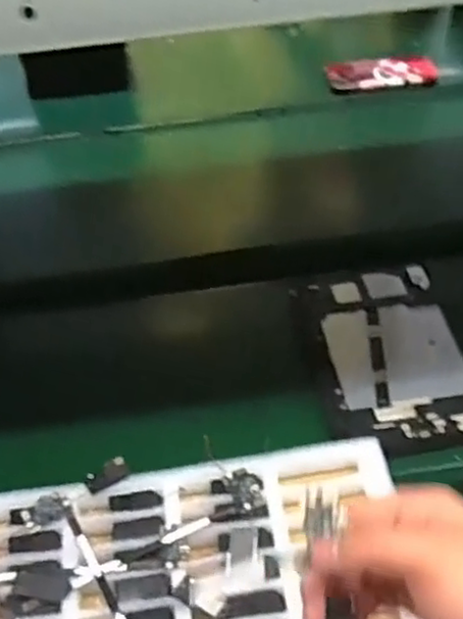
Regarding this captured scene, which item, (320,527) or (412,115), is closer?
(320,527)

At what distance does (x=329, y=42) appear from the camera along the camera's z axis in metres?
1.741

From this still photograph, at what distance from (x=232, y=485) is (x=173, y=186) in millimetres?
1041

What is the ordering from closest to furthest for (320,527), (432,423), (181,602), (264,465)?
(320,527)
(181,602)
(264,465)
(432,423)

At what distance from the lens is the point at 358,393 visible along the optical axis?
2.252 ft

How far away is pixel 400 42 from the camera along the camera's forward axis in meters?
1.763

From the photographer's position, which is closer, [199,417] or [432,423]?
[432,423]

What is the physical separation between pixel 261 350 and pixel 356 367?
0.355ft

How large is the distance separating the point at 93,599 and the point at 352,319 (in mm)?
411

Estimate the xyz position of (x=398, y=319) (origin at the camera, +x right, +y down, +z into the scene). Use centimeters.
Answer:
(17.8, 1.3, 75.7)

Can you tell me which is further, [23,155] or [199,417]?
[23,155]

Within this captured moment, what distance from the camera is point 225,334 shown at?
785 mm

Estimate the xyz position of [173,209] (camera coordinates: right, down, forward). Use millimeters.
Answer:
(-118, -195, 1517)

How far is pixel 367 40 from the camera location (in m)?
1.765

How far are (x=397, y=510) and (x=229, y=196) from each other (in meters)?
1.290

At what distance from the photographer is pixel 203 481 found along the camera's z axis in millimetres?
537

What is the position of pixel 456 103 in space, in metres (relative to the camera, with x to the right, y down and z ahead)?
(0.416, -0.367, 1.384)

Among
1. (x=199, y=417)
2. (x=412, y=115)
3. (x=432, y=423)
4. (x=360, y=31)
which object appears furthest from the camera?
(x=360, y=31)

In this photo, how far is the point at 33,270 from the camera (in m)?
1.303

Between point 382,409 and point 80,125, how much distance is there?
2.606 ft

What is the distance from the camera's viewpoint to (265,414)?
0.719 m

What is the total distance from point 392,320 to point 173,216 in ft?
2.762

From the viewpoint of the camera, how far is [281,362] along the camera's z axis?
75.0 cm
